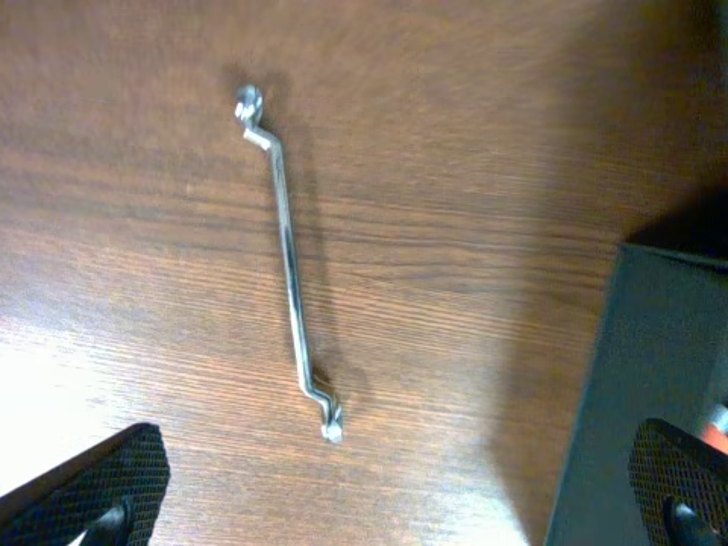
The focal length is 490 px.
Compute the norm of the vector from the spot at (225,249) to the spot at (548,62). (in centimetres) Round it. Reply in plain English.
The estimated distance from the spot at (548,62) to the spot at (225,249) is 17 centimetres.
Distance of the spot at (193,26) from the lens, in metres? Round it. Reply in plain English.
The camera sees the spot at (193,26) at a depth of 0.21 metres.
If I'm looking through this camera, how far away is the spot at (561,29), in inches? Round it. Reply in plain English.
Measured from the camera, the spot at (561,29) is 8 inches away.
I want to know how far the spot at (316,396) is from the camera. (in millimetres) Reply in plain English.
In camera coordinates, the spot at (316,396) has a depth of 227 millimetres.
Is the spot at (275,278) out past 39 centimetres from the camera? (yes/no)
No
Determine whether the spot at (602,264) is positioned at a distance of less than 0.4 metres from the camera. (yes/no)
Yes
